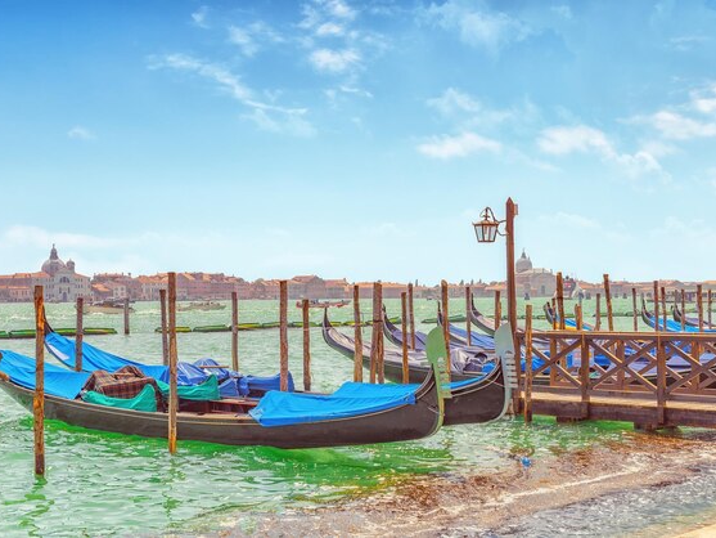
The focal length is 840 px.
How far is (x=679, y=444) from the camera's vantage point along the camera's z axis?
7979 mm

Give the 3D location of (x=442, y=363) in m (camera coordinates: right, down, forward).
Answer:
(0.70, 0.78, 6.96)

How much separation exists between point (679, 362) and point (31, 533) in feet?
26.7

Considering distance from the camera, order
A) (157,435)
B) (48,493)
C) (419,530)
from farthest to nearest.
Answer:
(157,435)
(48,493)
(419,530)

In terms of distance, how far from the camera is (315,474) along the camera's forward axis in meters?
7.37

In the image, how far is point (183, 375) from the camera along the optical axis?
10.9 m

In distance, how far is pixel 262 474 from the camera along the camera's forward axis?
7.46 m

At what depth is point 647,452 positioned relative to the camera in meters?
7.71

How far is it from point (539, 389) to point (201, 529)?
513cm

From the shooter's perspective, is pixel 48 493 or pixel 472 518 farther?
pixel 48 493

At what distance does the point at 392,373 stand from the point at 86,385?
5.08 meters

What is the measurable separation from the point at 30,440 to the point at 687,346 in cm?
953

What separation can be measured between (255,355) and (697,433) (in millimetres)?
16551

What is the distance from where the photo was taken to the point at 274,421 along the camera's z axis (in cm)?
788

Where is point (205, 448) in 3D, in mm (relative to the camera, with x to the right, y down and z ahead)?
(-1533, 1798, 8377)

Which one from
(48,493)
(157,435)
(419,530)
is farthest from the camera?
(157,435)

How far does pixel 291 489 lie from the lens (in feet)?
22.6

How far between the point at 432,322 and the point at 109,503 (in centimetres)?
3875

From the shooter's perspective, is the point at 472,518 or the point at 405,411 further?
the point at 405,411

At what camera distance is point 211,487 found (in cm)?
708

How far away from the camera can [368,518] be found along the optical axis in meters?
5.85

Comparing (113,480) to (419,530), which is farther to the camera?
(113,480)

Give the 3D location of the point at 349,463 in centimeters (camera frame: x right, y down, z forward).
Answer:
(-8, 179, 768)
